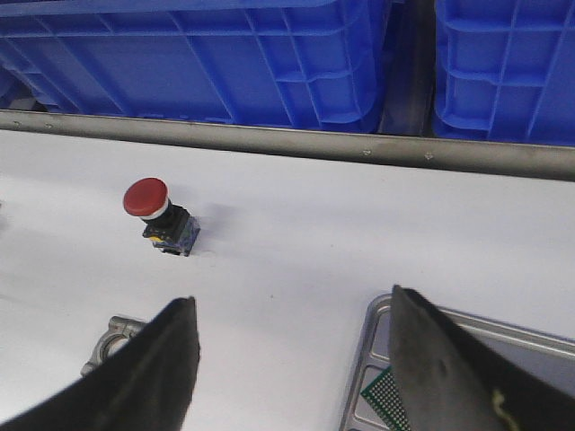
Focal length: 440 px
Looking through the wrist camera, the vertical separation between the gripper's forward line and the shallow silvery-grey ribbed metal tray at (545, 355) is 12.9cm down.
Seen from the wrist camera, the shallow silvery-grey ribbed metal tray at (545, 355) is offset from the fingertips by 17.1cm to the right.
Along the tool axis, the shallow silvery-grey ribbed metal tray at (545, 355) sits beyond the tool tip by 14.9cm.
